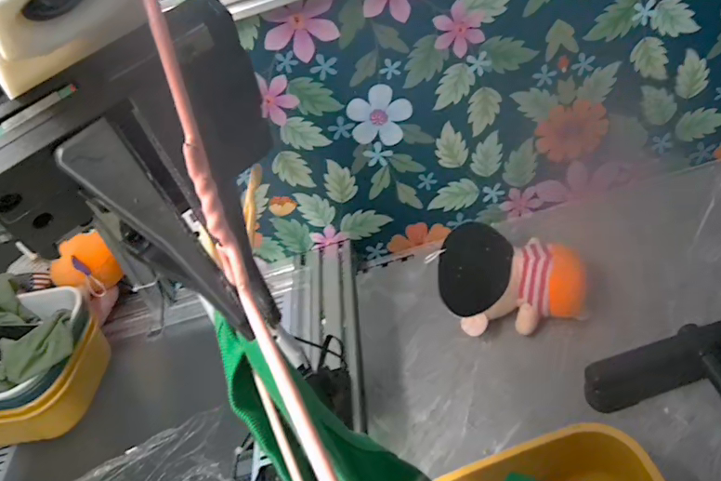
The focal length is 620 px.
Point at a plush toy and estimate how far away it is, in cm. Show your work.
Location: (500, 279)
Edge pixels: (439, 279), (586, 279)
Size in pixels = 586 − 439 = 147 px
Actual size ≈ 16.8 cm
Distance = focal length × actual size ÷ size in pixels = 620 × 16.8 ÷ 147 = 70.9 cm
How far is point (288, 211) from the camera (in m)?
0.923
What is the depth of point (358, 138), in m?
0.869
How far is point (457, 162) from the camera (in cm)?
90.7
